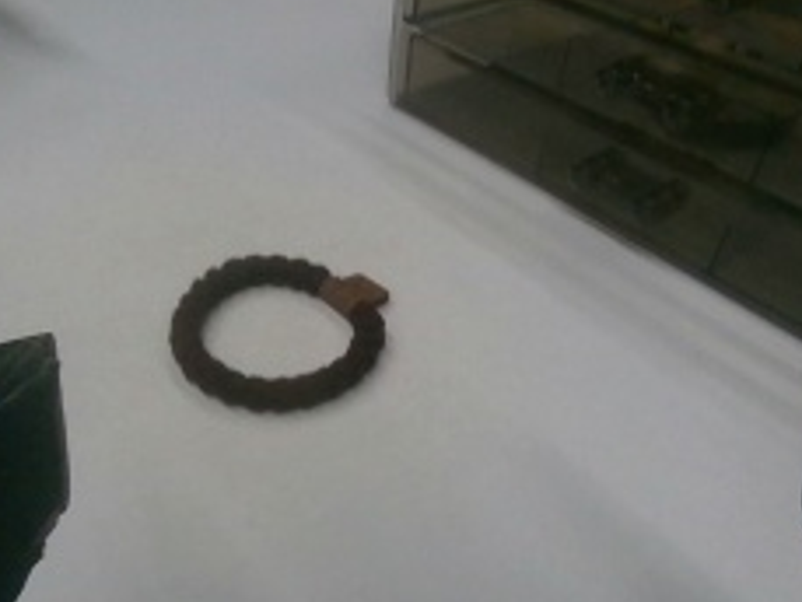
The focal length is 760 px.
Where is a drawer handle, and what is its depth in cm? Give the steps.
Location: (607, 173)
Edges: (584, 161), (674, 208)
Size in the image = √((674 − 584)² + (208 − 161)²) = 102 px
True size ≈ 3.4 cm
Distance from the camera = focal length × true size / size in the image = 760 × 3.4 / 102 = 25.3 cm
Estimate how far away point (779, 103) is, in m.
0.207
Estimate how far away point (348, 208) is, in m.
0.269
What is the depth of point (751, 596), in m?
0.163
